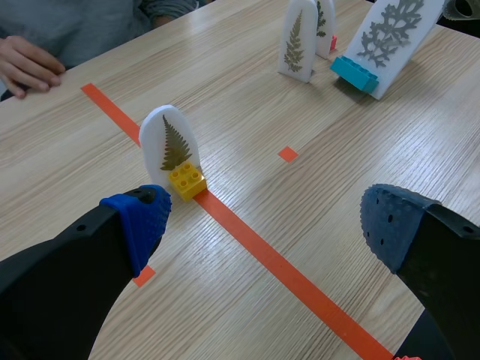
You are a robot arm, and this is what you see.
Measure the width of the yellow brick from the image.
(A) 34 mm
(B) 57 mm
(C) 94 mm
(A) 34 mm
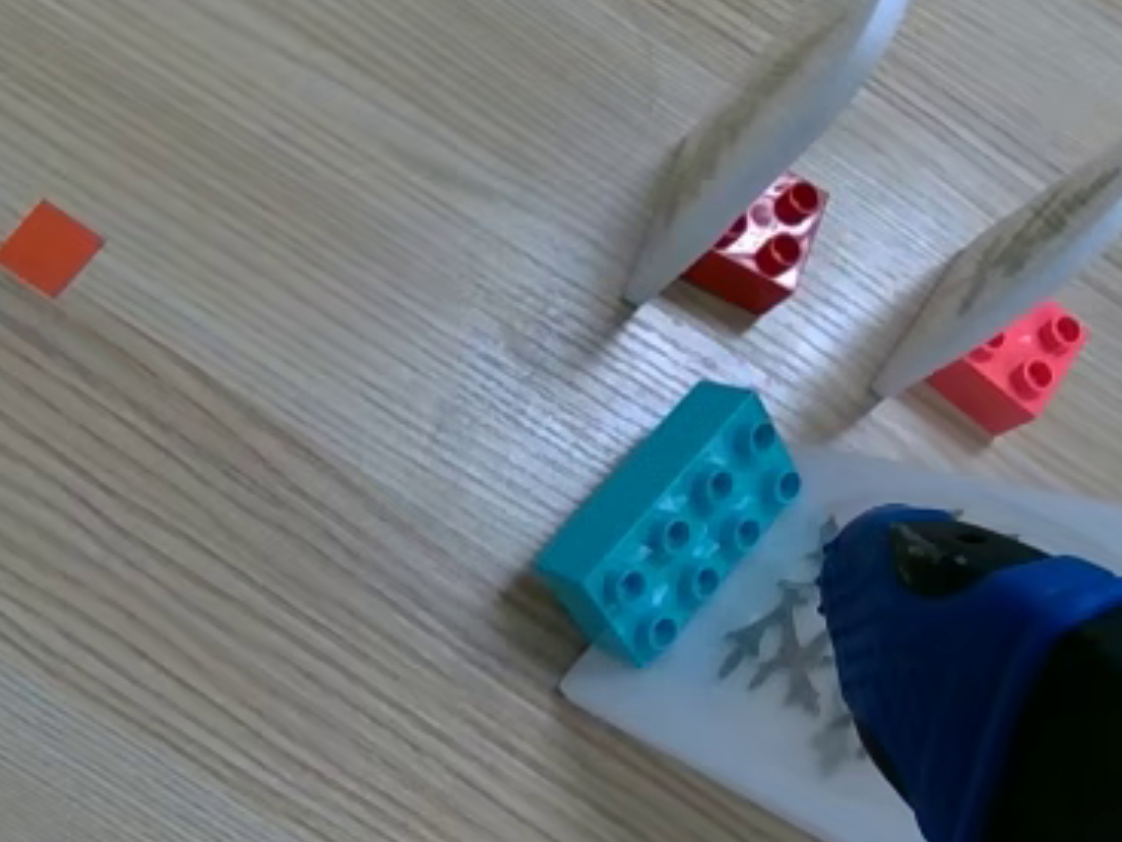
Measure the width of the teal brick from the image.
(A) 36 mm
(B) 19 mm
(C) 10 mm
(A) 36 mm
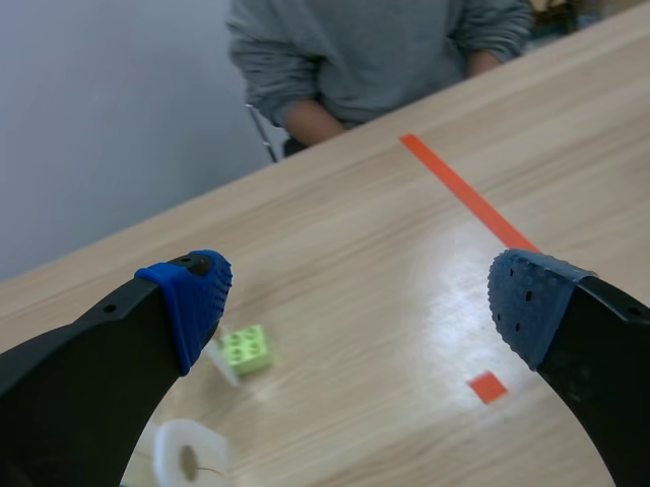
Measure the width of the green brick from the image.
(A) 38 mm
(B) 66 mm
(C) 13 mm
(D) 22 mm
(A) 38 mm
